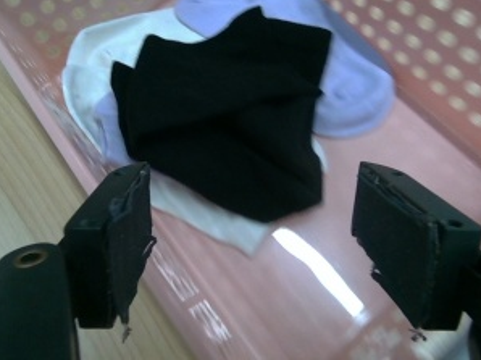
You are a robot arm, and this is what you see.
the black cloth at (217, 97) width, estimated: 12.4 cm.
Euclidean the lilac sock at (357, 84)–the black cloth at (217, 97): 9.9 cm.
